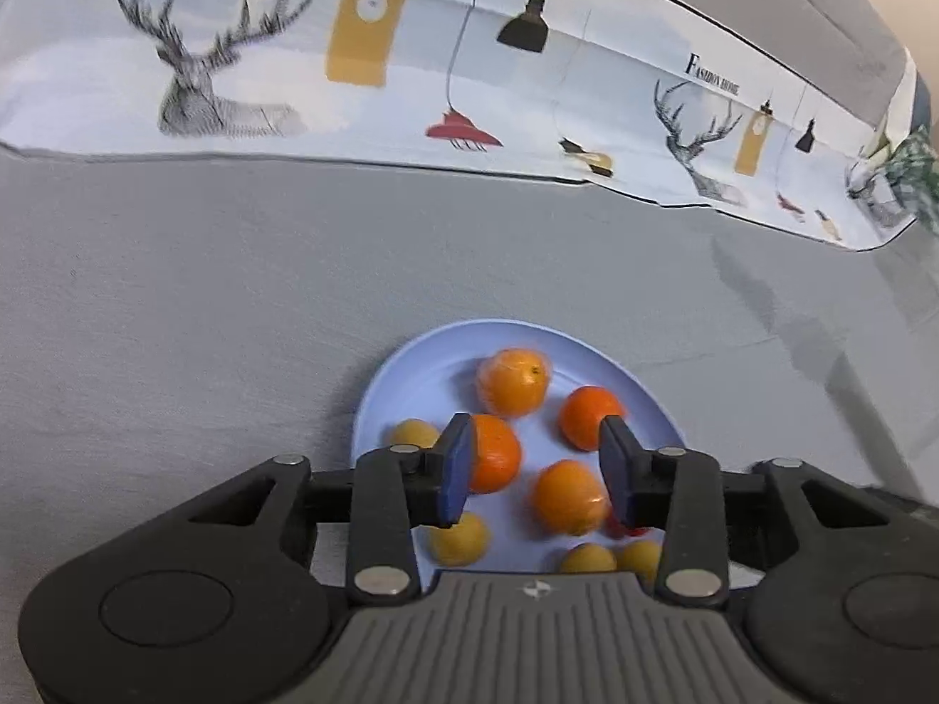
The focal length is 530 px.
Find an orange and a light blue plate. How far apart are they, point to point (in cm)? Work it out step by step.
Orange: pixel (513, 380), depth ~ 27.4 cm
Light blue plate: pixel (426, 380), depth ~ 27.9 cm
Offset in the image plane ~ 4.7 cm
Depth offset = 27.9 - 27.4 = 0.5 cm
Total distance = sqrt(offset in the image plane**2 + depth offset**2) = sqrt(4.7**2 + 0.5**2) = 4.7 cm
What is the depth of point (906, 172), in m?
0.98
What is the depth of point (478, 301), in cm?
35.0
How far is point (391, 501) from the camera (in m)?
0.08
